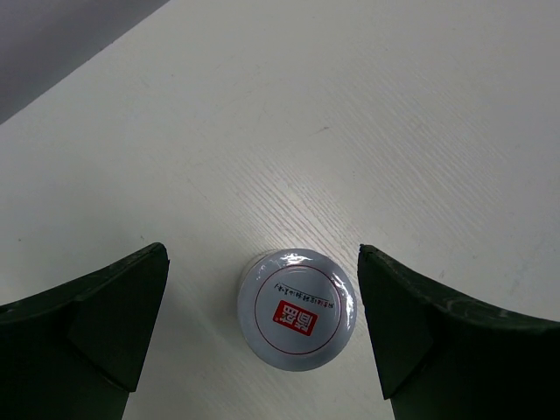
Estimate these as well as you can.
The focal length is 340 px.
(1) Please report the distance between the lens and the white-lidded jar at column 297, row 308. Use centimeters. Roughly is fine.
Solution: 17 centimeters
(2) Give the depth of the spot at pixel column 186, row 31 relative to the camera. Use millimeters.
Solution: 284 millimeters
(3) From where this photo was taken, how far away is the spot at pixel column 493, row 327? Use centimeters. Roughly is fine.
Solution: 6 centimeters
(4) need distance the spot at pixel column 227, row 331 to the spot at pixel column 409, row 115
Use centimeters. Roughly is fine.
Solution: 23 centimeters
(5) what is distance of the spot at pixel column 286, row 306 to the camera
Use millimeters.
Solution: 171 millimeters
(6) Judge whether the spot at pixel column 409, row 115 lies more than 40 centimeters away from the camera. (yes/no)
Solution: no
